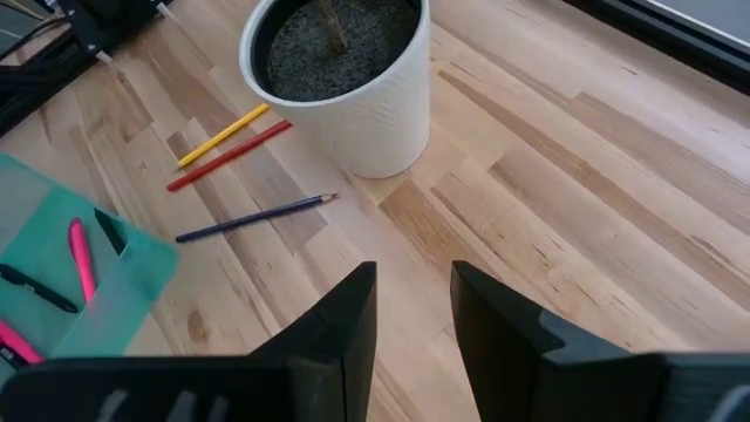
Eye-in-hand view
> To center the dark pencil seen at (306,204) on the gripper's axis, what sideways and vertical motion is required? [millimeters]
Left by 83 mm, then down by 65 mm.
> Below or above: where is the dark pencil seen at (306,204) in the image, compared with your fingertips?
Above.
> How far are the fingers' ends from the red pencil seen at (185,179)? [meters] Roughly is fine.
Approximately 0.38 m.
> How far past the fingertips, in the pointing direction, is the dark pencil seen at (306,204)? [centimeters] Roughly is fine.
Approximately 25 cm.
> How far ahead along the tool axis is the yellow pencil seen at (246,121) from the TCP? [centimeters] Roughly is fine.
Approximately 34 cm.
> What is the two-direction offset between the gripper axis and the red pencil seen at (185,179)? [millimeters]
Left by 225 mm, then down by 56 mm.
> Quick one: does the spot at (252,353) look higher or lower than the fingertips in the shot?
Lower.
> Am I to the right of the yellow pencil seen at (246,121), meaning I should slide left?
Yes.
